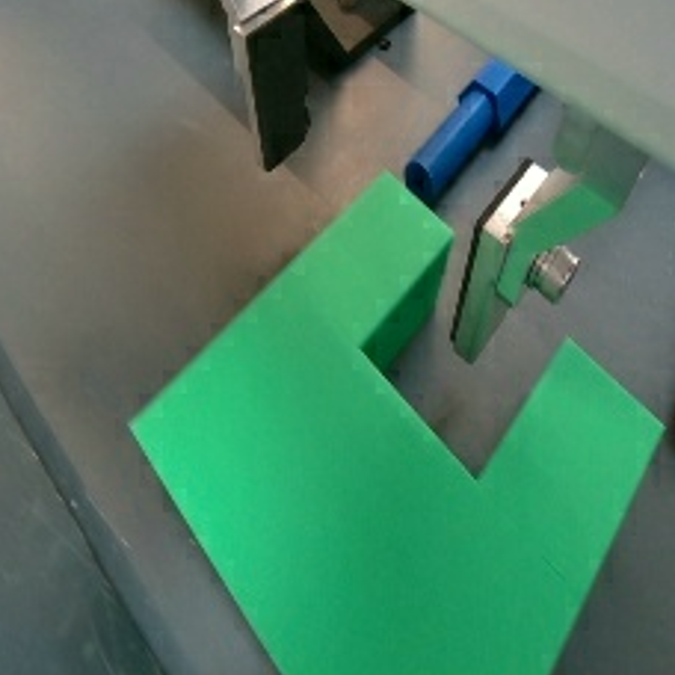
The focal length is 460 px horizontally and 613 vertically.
Question: How far apart, point to point, are the surface at (x=528, y=306) and the surface at (x=383, y=155)? Give it in centimeters. Leave out the unit.
Answer: 7.8

Question: How far into the scene is the surface at (x=96, y=667), counting from the camera? Give it in centimeters. Leave out the unit.
Answer: 10.8

Question: If I'm looking through this camera, how far away is the surface at (x=528, y=306)? Give it in centimeters. Leave out the unit.
Answer: 17.0

Question: Judging by depth only, is the surface at (x=241, y=549) nearer to the viewer than the surface at (x=220, y=264)? (Y/N)
Answer: Y

Question: The surface at (x=241, y=549) from the surface at (x=475, y=270), distance? Give it in centimeters. Leave out the unit.
Answer: 7.7

Question: If you measured straight from the surface at (x=220, y=264) to the surface at (x=96, y=667) with a ruler, what would you get? Give it in centimeters. Leave out the unit.
Answer: 10.4

Question: What's the camera's distance to the surface at (x=383, y=155)? Give it in centimeters. Leave out the unit.
Answer: 20.0

Question: depth of the surface at (x=475, y=270)
Give it in centimeters. Leave out the unit.
Answer: 12.0

